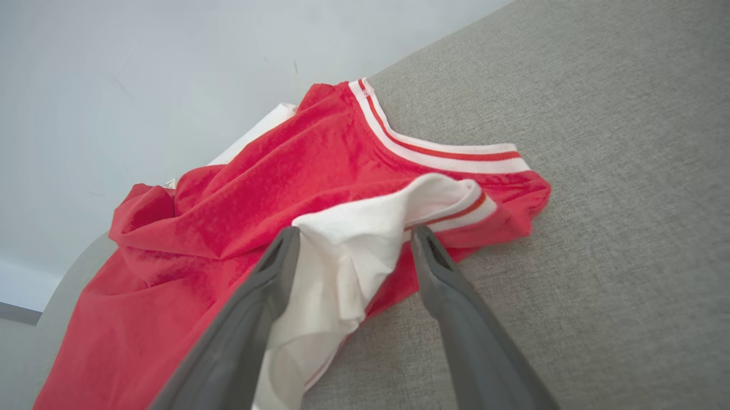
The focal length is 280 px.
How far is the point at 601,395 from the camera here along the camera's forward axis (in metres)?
0.094

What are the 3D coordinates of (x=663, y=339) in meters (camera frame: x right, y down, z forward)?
(0.105, 0.040, 0.093)

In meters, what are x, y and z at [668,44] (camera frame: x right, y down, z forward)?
(0.171, -0.104, 0.146)

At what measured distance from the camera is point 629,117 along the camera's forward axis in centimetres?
13.5

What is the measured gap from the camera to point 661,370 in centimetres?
9.0

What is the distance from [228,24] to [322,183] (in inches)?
14.57

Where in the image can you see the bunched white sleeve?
(353,267)

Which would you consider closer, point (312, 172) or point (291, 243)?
point (291, 243)

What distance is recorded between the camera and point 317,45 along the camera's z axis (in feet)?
1.419

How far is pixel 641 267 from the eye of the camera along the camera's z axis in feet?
0.345

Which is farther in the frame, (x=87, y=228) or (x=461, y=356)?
(x=87, y=228)

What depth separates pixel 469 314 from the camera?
7.2 cm

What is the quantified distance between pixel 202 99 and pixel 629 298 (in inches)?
23.44

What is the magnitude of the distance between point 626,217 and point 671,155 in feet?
0.123

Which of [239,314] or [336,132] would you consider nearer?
[239,314]

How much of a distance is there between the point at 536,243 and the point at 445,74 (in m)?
0.174

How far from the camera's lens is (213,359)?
6.1 centimetres

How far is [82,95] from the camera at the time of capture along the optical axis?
456 mm
